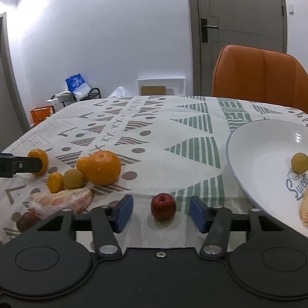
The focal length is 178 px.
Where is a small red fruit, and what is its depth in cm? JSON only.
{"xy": [163, 206], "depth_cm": 15.2}
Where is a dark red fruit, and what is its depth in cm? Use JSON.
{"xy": [28, 220], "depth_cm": 13.7}
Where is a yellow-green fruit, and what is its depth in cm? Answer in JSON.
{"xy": [74, 178], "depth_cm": 19.1}
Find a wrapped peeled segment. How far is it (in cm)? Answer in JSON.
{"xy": [63, 201], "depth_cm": 15.8}
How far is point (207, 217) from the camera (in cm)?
9.0
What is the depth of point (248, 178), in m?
0.173
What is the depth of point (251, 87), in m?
0.593
